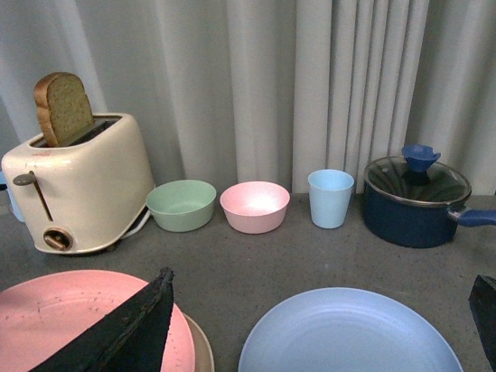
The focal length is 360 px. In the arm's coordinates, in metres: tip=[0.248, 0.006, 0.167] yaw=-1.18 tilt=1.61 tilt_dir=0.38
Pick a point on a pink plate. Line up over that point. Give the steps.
Pink plate: at (45, 311)
Spot straight below the gripper: below the image
Error right in the image: about -0.282 m
Error up in the image: about 0.214 m
Image right, in the arm's axes = (cos(yaw), sin(yaw)) = (cos(-1.18), sin(-1.18)) = (0.381, -0.925)
Image up, in the arm's axes = (-sin(yaw), cos(yaw)) = (0.925, 0.381)
Move = error right * image right + error up * image up = -0.282 * (0.381, -0.925) + 0.214 * (0.925, 0.381) = (0.091, 0.342) m
Goal = tip + move = (0.248, 0.006) + (0.091, 0.342) = (0.339, 0.348) m
Length of the move = sqrt(0.091^2 + 0.342^2) = 0.354 m
Lined up before the move (within 0.02 m)? 0.354 >= 0.02, so no
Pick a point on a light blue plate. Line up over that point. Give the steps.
Light blue plate: at (334, 351)
Spot straight below the gripper: below the image
Error right in the image: about 0.036 m
Error up in the image: about 0.199 m
Image right, in the arm's axes = (cos(yaw), sin(yaw)) = (cos(-1.18), sin(-1.18)) = (0.381, -0.925)
Image up, in the arm's axes = (-sin(yaw), cos(yaw)) = (0.925, 0.381)
Move = error right * image right + error up * image up = 0.036 * (0.381, -0.925) + 0.199 * (0.925, 0.381) = (0.198, 0.043) m
Goal = tip + move = (0.248, 0.006) + (0.198, 0.043) = (0.446, 0.049) m
Length of the move = sqrt(0.198^2 + 0.043^2) = 0.203 m
Lined up before the move (within 0.02 m)? 0.203 >= 0.02, so no
